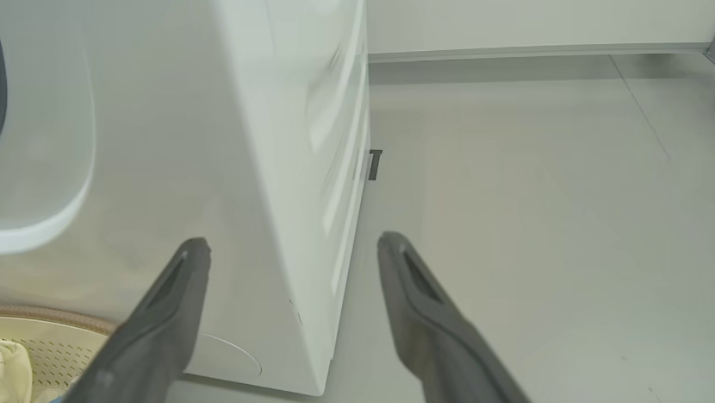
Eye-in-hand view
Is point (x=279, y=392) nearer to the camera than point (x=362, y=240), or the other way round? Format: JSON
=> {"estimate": "point (x=279, y=392)"}
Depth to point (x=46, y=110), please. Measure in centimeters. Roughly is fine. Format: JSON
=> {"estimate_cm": 22}
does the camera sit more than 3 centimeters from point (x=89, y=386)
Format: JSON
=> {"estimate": true}
